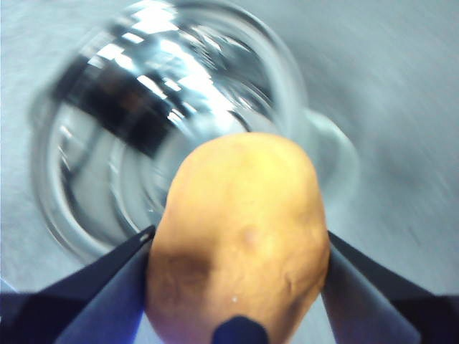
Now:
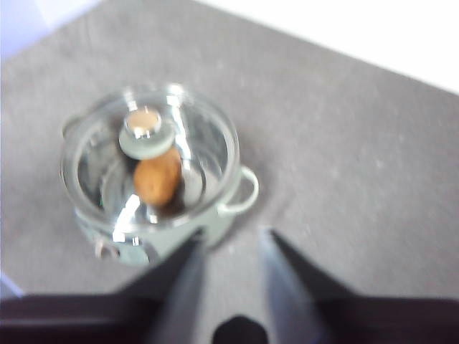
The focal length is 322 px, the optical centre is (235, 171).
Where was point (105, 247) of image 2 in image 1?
hidden
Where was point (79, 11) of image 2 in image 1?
out of view
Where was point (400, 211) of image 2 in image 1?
out of view
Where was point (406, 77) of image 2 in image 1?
out of view
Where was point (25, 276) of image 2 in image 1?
hidden
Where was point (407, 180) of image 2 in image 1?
out of view
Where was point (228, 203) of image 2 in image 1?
hidden
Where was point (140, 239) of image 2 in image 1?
hidden
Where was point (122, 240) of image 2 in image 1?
hidden
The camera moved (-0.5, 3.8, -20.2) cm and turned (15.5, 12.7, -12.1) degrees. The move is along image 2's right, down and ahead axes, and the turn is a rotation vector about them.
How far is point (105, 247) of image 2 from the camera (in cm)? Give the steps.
Match in image 1: hidden, so can't triangulate
Depth ≈ 41.1 cm
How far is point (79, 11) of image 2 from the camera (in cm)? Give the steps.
Match in image 1: out of view, so can't triangulate
Depth ≈ 88.3 cm
